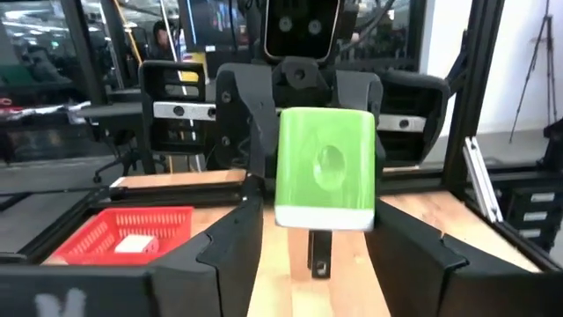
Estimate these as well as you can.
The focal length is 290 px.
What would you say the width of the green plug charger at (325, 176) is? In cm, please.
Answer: 3.4 cm
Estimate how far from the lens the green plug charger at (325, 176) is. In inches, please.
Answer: 3.9 in
